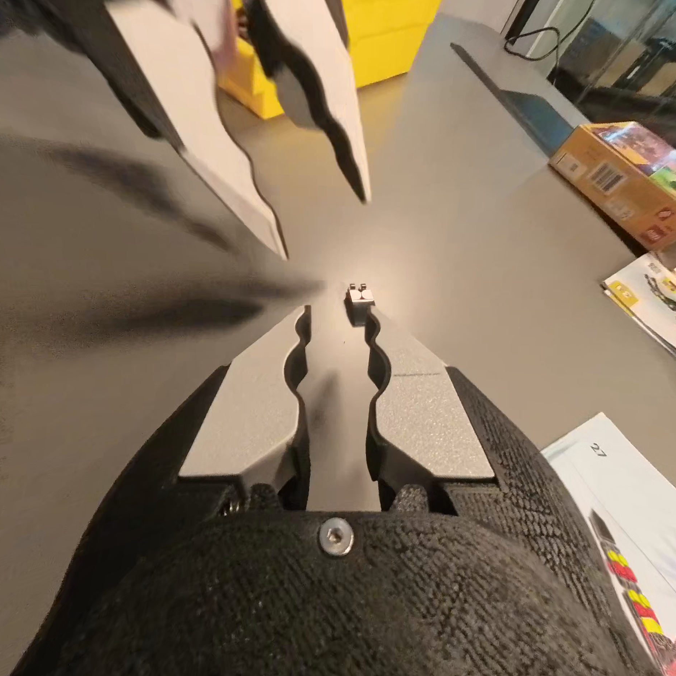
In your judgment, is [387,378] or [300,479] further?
[300,479]

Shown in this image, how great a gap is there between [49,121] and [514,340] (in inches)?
14.76

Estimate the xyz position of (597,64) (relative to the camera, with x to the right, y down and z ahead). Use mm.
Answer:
(2196, -2318, 2428)

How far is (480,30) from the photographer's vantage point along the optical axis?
56.6cm

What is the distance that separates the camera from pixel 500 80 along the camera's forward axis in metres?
0.461

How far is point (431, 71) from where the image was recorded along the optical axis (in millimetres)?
416

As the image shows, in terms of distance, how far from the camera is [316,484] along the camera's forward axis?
0.469 ft

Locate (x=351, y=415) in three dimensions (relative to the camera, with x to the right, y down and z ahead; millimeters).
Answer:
(8, 43, 163)

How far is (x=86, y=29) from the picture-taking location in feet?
0.305

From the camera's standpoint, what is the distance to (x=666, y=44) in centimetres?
258.5

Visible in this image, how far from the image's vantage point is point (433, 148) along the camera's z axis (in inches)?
12.47

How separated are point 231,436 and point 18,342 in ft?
0.483

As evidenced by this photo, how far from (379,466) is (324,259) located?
0.535ft

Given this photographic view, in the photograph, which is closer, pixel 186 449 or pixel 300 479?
pixel 186 449

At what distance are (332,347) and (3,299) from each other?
0.172 m

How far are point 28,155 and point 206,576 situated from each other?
284mm

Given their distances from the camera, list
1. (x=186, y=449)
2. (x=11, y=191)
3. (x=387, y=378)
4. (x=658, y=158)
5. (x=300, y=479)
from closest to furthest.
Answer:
(x=186, y=449), (x=387, y=378), (x=300, y=479), (x=11, y=191), (x=658, y=158)

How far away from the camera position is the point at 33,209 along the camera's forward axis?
0.176m

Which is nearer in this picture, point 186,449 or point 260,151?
point 186,449

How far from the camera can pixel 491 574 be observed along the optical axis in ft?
0.151

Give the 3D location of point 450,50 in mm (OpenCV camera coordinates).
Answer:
(185, -471, 472)

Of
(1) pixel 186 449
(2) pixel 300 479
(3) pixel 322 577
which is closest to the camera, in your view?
(3) pixel 322 577

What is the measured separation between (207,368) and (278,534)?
0.123 metres
